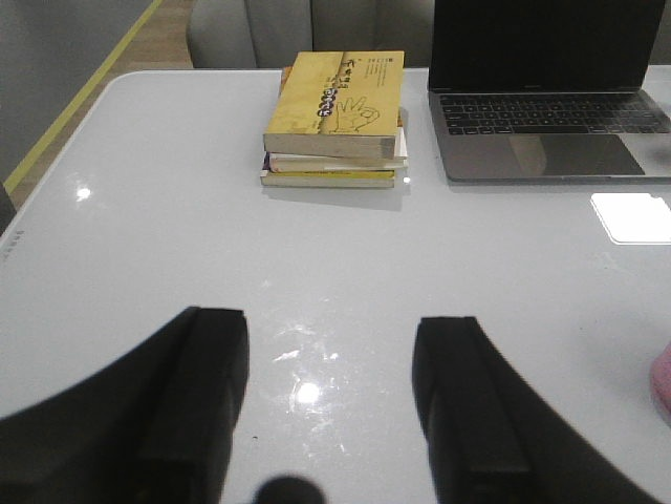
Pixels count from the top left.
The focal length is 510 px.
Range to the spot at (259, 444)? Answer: 36.9 centimeters
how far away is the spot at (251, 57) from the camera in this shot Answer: 101.9 centimeters
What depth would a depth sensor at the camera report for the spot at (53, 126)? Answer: 215.2 centimeters
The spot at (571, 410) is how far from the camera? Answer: 38.5 centimeters
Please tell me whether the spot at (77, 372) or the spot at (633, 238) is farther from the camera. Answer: The spot at (633, 238)
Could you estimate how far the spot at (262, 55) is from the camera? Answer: 103.7 centimeters
